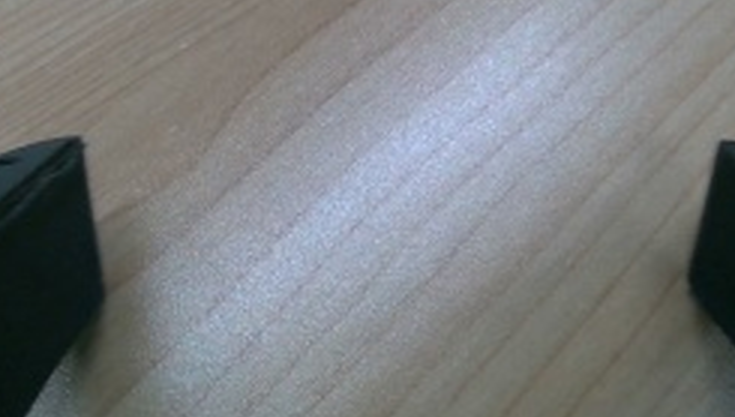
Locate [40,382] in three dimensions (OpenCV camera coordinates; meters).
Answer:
(-0.038, 0.020, 0.075)

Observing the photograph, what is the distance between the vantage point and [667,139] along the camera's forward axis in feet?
0.36

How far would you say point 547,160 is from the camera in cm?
10.7

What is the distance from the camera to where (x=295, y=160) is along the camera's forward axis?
106 mm

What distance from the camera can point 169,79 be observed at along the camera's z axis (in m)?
0.11

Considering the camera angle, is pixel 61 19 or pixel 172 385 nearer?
pixel 172 385

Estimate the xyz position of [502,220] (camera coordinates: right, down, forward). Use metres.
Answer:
(0.021, 0.002, 0.103)

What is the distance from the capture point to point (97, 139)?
0.347 feet

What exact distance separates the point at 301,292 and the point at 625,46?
72mm

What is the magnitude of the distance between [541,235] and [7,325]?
2.92 inches

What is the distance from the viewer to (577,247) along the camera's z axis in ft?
0.34

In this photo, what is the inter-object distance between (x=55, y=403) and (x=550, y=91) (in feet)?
0.30

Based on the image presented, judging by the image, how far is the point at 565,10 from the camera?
11.8 cm

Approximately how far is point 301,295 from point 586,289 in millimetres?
43

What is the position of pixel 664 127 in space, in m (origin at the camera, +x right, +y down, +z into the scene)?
(0.050, -0.014, 0.110)

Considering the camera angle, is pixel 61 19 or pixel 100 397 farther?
pixel 61 19

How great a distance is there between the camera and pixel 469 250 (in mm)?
101

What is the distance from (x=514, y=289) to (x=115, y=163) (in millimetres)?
66

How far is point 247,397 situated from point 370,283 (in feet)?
0.08

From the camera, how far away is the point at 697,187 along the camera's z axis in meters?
0.11
